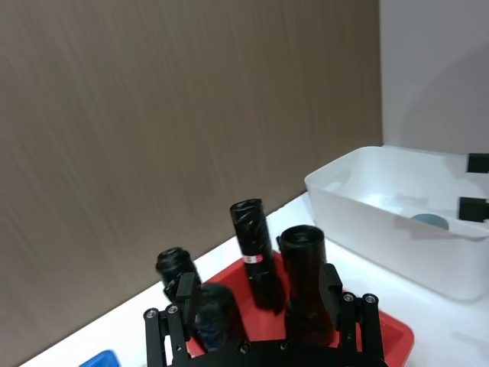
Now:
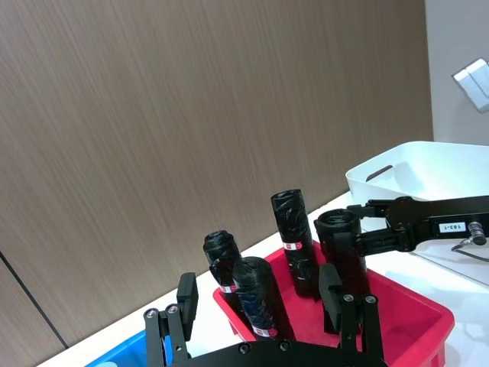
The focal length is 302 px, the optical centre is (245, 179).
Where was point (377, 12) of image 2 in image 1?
[336, 14]
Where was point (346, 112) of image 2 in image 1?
[304, 113]
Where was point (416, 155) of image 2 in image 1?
[370, 161]
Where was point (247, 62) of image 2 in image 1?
[204, 56]
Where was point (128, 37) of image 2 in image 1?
[65, 17]
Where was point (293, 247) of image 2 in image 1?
[253, 260]
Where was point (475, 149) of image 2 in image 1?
[425, 158]
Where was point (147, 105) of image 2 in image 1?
[89, 100]
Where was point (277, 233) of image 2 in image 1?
[233, 237]
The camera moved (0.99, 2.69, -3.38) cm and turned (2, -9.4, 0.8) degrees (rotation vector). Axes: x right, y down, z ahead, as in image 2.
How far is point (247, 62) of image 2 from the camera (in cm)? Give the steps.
In image 1: (204, 56)
Lens distortion: small
Without the rotation = (204, 56) rotated by (-2, 9.4, -0.8) degrees = (252, 69)
Parallax in y = 69 - 62 = 7 px, too small to triangulate
Depth ~ 56.6 cm
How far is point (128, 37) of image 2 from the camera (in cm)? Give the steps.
In image 1: (65, 17)
Lens distortion: small
Without the rotation = (65, 17) rotated by (-2, 9.4, -0.8) degrees = (127, 44)
Parallax in y = 44 - 37 = 7 px, too small to triangulate
Depth ~ 47.1 cm
